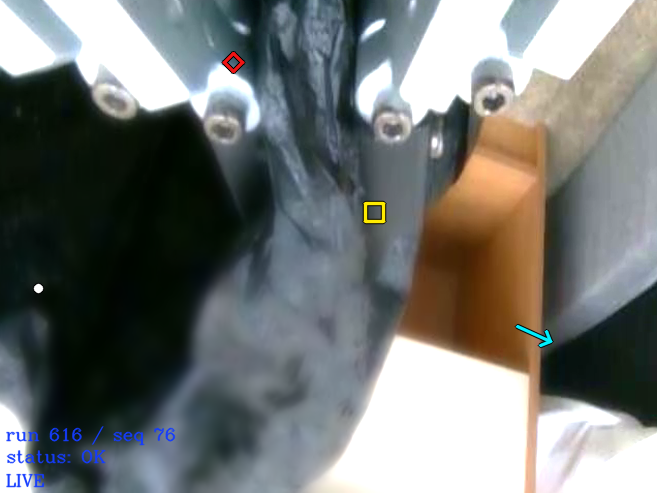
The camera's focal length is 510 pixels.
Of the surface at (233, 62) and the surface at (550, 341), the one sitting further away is the surface at (550, 341).
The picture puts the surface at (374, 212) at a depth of 10.9 centimetres.
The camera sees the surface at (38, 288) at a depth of 20.3 centimetres.
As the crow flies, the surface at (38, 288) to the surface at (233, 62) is 15.0 centimetres.
